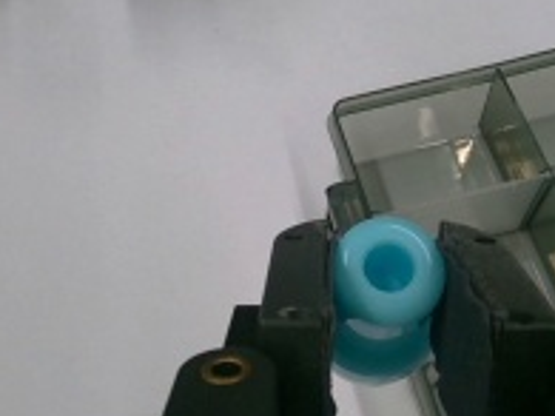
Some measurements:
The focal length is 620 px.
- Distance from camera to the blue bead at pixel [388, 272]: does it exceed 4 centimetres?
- yep
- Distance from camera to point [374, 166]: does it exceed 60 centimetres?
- nope
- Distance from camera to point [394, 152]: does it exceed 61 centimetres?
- nope
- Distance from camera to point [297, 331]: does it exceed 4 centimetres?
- yep
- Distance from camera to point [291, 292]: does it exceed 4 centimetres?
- yep
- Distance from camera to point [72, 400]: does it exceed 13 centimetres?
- yep
